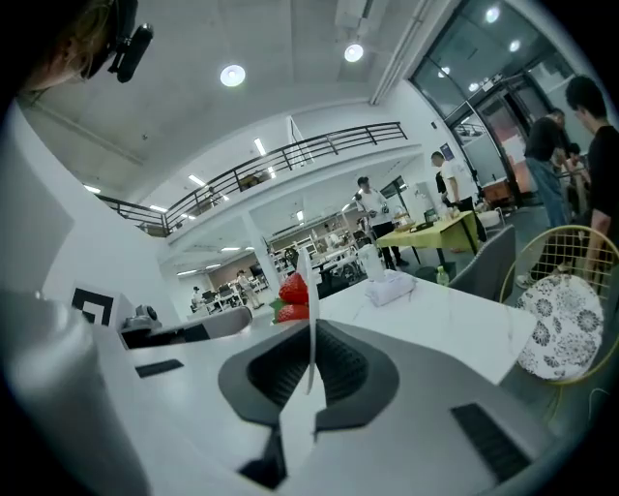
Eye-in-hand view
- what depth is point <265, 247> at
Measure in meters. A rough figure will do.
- 3.19 meters
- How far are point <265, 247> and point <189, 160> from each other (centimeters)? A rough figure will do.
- 372 centimeters
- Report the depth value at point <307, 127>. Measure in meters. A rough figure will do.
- 3.59 meters
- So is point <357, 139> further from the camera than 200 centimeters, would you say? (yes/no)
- yes
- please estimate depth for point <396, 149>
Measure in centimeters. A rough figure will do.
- 329 centimeters
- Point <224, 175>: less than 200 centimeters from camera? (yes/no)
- no
